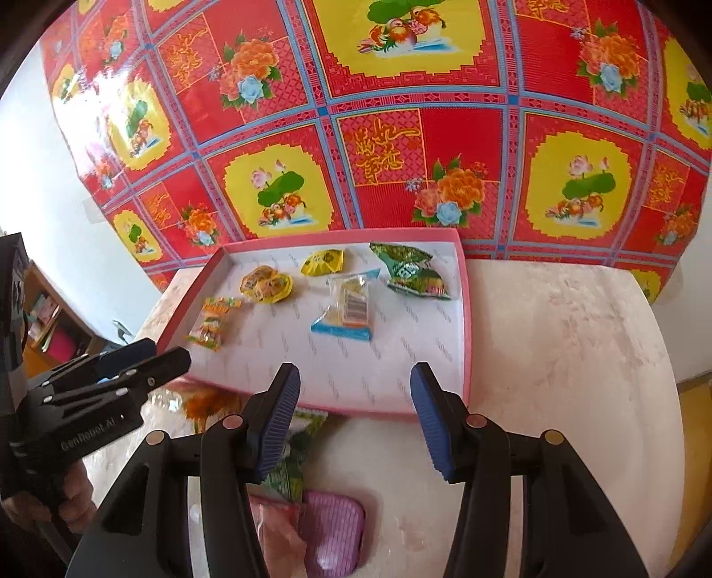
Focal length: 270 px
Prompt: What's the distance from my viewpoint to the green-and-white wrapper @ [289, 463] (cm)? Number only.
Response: 13.8

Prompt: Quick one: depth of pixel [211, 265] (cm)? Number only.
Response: 29.9

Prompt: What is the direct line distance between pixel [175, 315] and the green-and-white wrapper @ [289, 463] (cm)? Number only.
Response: 20.7

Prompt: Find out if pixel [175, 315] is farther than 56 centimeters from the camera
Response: nope

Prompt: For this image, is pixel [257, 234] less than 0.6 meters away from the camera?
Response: yep

